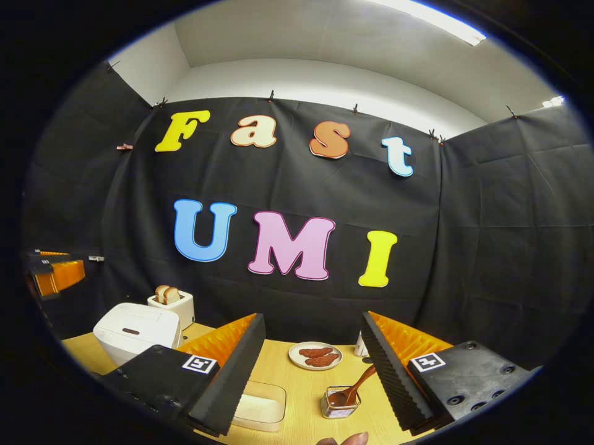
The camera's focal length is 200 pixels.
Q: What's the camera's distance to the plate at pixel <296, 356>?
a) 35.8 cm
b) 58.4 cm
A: b)
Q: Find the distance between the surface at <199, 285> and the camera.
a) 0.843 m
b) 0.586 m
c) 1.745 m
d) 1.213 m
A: a)
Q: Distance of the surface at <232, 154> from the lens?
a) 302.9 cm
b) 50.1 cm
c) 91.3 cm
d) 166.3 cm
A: c)
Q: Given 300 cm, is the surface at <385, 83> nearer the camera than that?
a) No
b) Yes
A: b)
